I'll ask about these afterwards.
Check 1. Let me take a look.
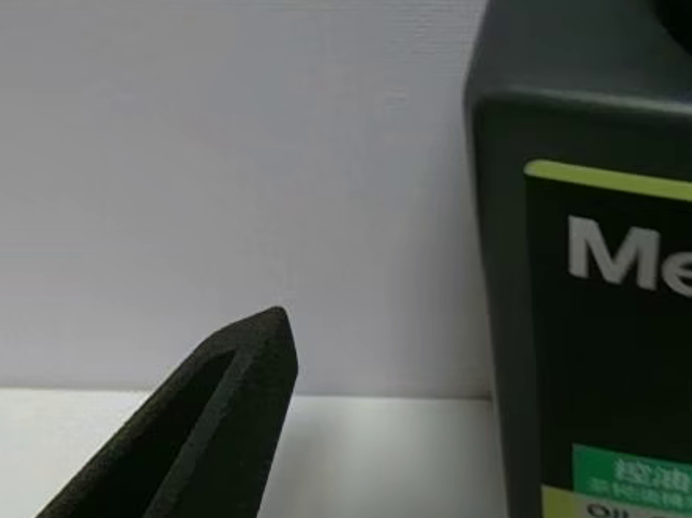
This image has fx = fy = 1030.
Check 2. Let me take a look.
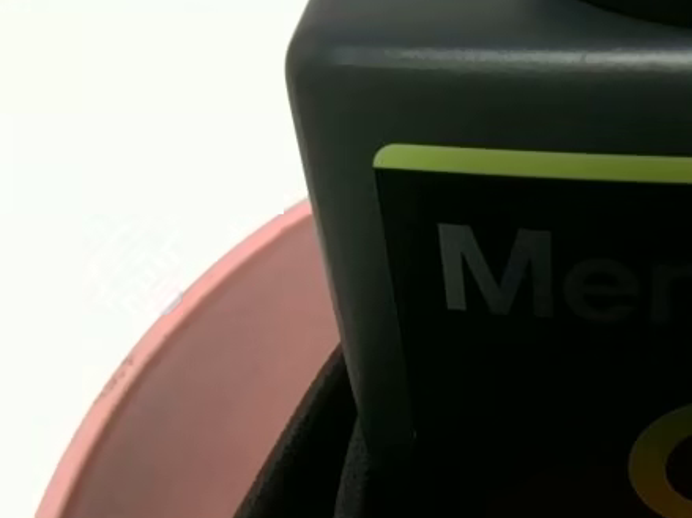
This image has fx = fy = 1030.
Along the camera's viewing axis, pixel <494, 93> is 67 millimeters out.
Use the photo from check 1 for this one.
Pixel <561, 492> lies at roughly 130 millimeters from the camera.
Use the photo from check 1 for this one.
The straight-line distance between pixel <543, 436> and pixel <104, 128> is 79 millimeters.
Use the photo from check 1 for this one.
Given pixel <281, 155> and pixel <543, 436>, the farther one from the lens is pixel <281, 155>.
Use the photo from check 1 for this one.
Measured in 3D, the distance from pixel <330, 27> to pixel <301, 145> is 21 millimeters.
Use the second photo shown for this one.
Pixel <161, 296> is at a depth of 257 millimeters.
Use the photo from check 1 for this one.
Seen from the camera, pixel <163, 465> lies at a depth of 99 millimeters.
